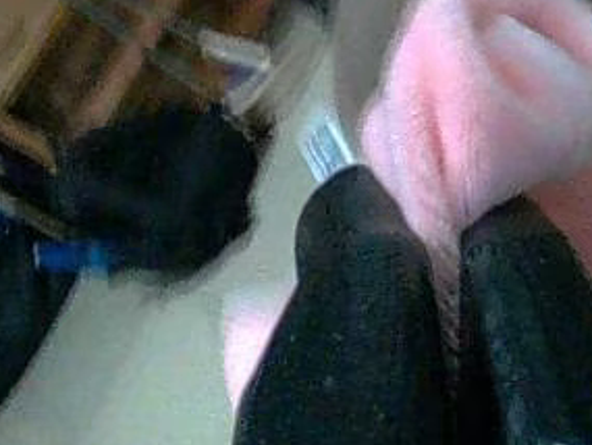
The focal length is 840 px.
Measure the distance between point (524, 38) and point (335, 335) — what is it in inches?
1.64

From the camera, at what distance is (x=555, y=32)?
94mm

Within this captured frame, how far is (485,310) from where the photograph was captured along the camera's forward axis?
7.0 centimetres

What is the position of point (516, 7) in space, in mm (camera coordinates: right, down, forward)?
(26, -25, 95)

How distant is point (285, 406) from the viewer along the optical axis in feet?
0.212

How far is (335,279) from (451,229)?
0.013 m

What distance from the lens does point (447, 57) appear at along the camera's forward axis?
0.086 metres

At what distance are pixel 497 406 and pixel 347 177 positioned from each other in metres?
0.032

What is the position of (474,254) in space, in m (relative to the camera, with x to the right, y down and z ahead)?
(0.016, 0.003, 0.075)

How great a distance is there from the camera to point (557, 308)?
2.66 inches

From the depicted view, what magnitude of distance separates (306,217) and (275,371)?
23 millimetres

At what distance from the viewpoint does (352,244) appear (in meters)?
0.075

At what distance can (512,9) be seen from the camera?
94 millimetres

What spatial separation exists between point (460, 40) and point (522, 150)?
0.57 inches

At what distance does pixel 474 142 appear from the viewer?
7.9 centimetres

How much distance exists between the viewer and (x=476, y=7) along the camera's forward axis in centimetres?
9.5

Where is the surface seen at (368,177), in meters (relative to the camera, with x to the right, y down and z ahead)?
(0.008, -0.005, 0.087)
